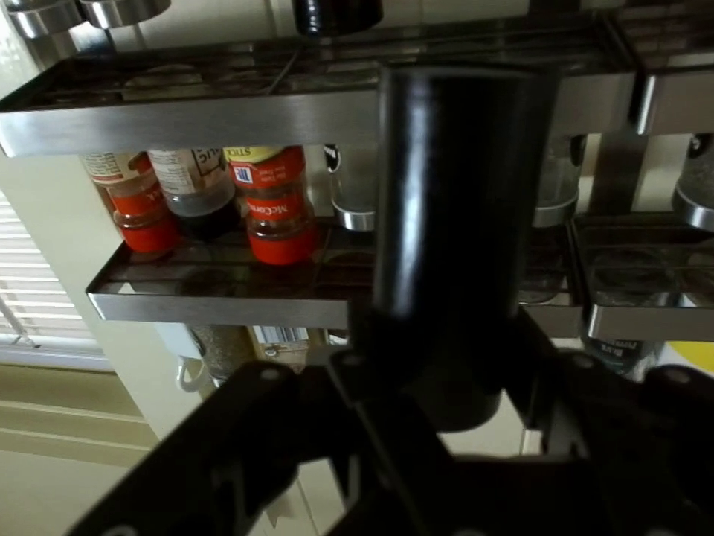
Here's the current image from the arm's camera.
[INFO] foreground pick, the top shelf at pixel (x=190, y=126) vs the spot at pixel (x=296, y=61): the top shelf at pixel (x=190, y=126)
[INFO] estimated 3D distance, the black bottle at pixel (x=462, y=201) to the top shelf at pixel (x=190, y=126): 176 mm
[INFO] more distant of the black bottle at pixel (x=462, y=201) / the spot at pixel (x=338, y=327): the spot at pixel (x=338, y=327)
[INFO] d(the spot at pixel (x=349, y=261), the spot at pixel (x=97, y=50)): 204 mm
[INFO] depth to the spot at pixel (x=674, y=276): 319 mm
